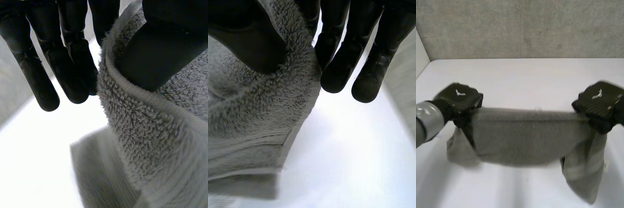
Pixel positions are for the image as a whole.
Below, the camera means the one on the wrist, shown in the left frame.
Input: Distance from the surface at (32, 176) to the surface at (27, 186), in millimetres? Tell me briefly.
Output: Between the surface at (27, 186) and the surface at (32, 176), the distance is 21 mm.
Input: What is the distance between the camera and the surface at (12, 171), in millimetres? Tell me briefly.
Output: The camera is separated from the surface at (12, 171) by 409 mm.
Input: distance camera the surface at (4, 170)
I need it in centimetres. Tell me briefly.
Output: From the lens, the surface at (4, 170) is about 42.8 cm away.
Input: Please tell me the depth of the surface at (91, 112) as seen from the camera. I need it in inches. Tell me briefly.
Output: The depth of the surface at (91, 112) is 17.3 in.
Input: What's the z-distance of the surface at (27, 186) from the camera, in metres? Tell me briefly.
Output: Looking through the camera, the surface at (27, 186) is about 0.343 m away.
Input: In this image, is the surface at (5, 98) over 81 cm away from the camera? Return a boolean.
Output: false
